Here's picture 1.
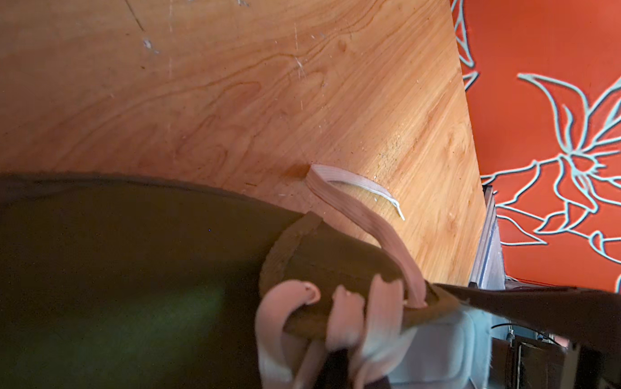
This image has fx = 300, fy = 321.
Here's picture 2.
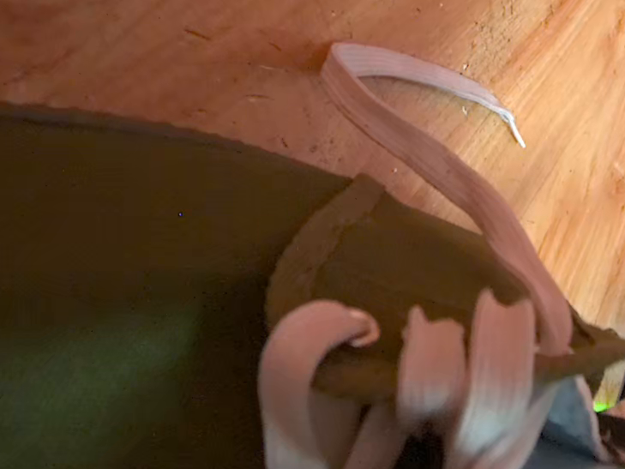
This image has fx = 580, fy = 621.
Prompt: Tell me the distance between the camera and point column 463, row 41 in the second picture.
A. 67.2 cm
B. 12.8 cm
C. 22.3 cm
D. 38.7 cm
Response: C

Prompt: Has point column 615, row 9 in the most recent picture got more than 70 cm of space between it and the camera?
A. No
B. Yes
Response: A

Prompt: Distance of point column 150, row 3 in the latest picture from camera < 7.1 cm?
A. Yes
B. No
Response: B

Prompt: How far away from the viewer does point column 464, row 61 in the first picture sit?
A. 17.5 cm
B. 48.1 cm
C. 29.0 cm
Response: B

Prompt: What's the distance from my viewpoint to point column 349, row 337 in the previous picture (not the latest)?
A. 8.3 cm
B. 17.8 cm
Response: A

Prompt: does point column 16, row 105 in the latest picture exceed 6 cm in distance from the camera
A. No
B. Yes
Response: B

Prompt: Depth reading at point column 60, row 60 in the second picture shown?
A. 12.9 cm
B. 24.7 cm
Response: A

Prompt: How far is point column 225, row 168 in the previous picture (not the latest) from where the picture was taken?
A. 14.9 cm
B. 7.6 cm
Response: A

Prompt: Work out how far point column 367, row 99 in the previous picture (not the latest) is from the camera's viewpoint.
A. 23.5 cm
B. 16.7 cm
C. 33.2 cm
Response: A

